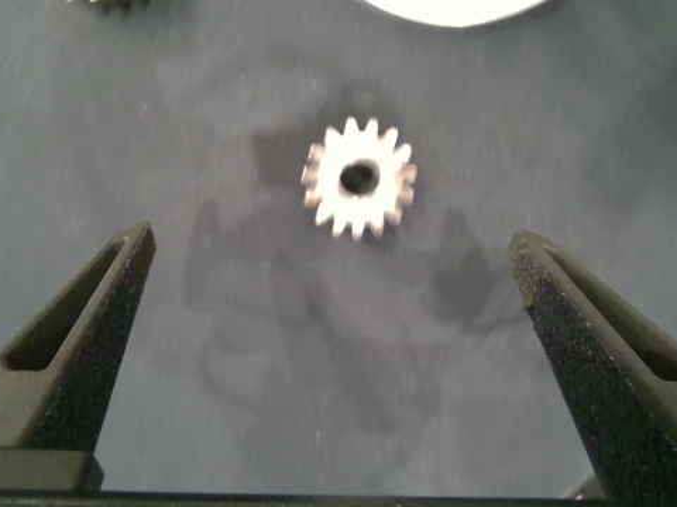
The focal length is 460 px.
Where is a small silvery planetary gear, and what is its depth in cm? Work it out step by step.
Location: (357, 180)
Edges: (305, 167), (413, 188)
Size in pixels = √((413 − 305)² + (188 − 167)²) = 110 px
True size ≈ 4.2 cm
Depth = focal length × true size / size in pixels = 460 × 4.2 / 110 = 17.6 cm
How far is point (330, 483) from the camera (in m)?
0.232
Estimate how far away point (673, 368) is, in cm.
8.1
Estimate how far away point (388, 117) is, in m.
0.188
